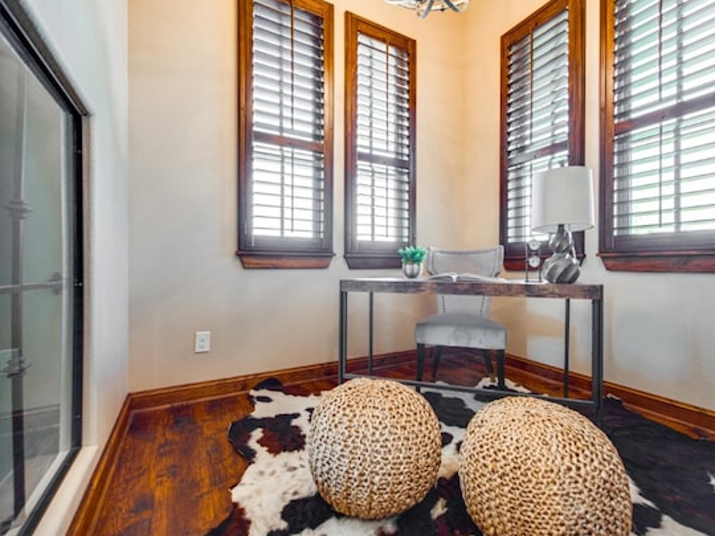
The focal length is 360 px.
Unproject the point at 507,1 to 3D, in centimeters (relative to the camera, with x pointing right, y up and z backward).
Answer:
(119, 209, -273)

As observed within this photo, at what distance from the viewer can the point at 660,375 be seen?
6.15ft

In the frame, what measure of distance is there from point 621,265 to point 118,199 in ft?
8.86

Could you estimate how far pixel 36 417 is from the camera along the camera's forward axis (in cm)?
100

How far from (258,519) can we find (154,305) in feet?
4.62

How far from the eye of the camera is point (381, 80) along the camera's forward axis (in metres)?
2.82

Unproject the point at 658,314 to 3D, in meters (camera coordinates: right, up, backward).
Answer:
(1.64, -0.25, -1.88)

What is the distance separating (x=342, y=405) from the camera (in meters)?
1.11

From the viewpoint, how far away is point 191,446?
1664 millimetres

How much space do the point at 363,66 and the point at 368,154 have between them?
2.19 ft

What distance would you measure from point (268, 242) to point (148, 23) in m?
1.41

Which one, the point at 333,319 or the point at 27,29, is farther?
the point at 333,319

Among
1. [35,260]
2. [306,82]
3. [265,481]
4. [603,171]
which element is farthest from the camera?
[306,82]

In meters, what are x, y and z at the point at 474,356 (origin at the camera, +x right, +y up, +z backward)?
(1.00, -0.75, -3.01)

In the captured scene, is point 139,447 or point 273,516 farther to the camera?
point 139,447

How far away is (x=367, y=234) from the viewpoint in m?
2.78

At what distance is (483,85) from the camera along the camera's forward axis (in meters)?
2.95

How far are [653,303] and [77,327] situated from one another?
2.65 meters

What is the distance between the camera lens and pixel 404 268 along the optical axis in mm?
2219

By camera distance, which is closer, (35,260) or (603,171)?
(35,260)

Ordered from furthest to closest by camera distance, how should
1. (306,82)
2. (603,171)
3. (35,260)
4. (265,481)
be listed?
(306,82)
(603,171)
(265,481)
(35,260)

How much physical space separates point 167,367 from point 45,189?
1370mm

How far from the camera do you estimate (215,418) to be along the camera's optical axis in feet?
6.40
